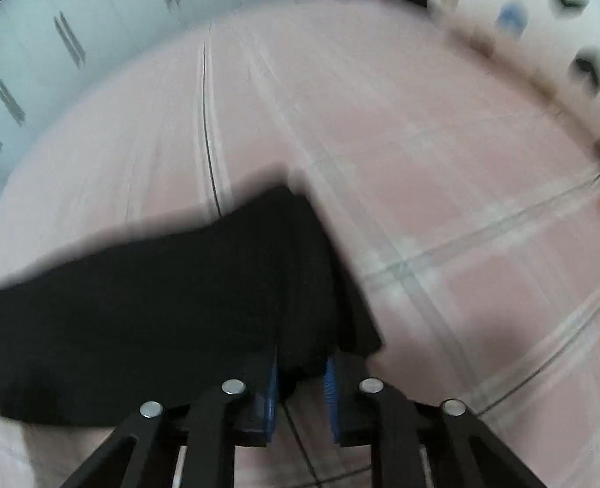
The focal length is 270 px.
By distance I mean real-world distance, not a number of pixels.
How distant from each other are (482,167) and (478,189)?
0.02 m

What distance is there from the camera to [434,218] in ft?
0.39

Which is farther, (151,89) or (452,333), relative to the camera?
(151,89)

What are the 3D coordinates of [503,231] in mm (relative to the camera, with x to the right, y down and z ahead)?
(101, -9, 108)

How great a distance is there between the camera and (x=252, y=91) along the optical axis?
0.654 ft

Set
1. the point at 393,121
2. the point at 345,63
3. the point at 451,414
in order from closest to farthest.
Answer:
the point at 451,414
the point at 393,121
the point at 345,63

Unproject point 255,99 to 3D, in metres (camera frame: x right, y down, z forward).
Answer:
(-0.035, -0.114, 0.190)

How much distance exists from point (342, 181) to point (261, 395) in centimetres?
10.5

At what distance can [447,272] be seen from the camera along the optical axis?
0.11m

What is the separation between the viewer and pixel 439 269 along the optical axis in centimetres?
10.7

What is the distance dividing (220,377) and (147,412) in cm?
4.8

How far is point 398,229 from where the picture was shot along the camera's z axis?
0.12m

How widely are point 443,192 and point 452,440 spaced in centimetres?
11.3

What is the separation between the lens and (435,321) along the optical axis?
0.10 metres

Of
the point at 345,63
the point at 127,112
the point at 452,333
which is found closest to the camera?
the point at 452,333

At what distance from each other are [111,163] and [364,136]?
21.6cm

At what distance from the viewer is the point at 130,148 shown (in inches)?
7.97

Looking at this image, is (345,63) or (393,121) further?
(345,63)

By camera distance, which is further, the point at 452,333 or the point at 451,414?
the point at 452,333

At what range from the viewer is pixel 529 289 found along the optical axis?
9.3 cm

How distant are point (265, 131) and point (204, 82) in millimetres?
149

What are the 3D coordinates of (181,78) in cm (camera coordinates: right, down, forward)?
(-14.9, -21.4, 27.4)

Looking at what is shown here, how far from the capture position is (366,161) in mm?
140
